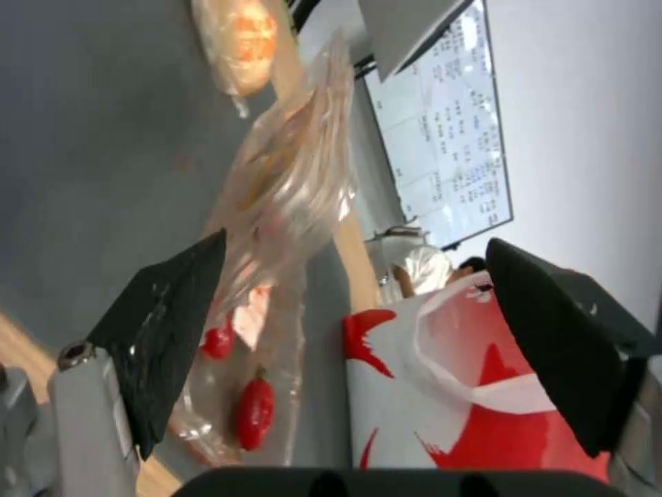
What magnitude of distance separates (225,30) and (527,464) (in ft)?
1.236

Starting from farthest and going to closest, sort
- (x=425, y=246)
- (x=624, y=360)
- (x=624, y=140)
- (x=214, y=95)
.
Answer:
(x=624, y=140) > (x=425, y=246) > (x=214, y=95) > (x=624, y=360)

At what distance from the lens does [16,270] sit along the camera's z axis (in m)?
0.122

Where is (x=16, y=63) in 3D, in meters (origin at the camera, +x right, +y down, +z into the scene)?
(-0.131, -0.058, 0.139)

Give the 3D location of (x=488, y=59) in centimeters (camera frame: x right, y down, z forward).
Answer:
(126.4, -114.7, 266.0)

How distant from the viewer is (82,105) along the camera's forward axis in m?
0.163

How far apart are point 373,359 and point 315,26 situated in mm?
2728

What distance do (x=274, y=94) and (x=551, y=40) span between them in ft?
9.858

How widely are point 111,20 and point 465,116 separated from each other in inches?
120.48

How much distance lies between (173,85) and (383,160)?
123.10 inches

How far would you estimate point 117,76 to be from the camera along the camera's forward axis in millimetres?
189

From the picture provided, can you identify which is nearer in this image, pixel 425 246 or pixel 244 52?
pixel 244 52

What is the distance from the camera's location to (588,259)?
3421mm

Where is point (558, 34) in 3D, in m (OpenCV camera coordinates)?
(1.774, -1.259, 2.584)

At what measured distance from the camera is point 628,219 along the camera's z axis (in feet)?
10.511

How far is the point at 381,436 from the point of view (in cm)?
37.2

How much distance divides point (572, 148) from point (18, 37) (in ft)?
12.023

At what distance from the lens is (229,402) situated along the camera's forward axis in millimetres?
199

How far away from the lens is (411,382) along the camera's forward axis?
37.7cm

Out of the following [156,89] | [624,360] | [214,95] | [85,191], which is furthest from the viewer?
[214,95]

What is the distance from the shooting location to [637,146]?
290.7 centimetres

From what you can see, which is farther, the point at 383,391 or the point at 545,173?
the point at 545,173
